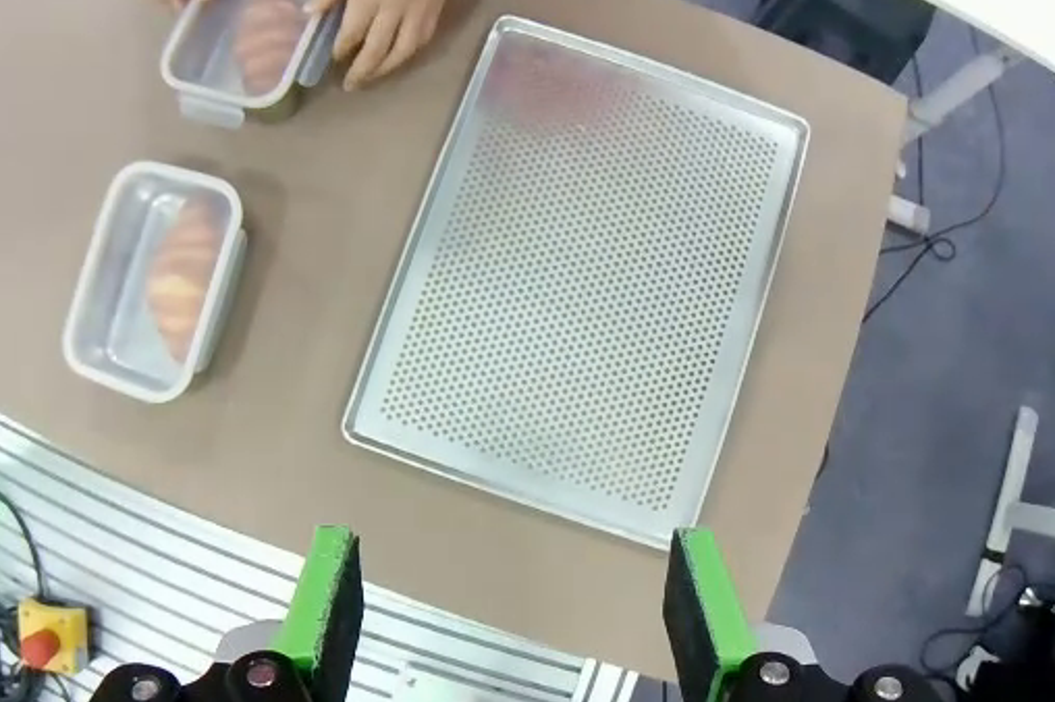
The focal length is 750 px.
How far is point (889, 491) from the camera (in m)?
1.51
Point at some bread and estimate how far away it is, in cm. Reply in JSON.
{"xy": [190, 250], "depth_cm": 59.9}
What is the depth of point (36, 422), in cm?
62.0
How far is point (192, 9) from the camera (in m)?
0.59
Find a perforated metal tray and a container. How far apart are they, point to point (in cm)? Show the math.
Perforated metal tray: pixel (559, 352), depth ~ 63.1 cm
Container: pixel (115, 343), depth ~ 62.0 cm
Difference across the image ~ 40.3 cm
Depth difference = 63.1 - 62.0 = 1.1 cm
Total distance = sqrt(difference across the image**2 + depth difference**2) = sqrt(40.3**2 + 1.1**2) = 40.3 cm
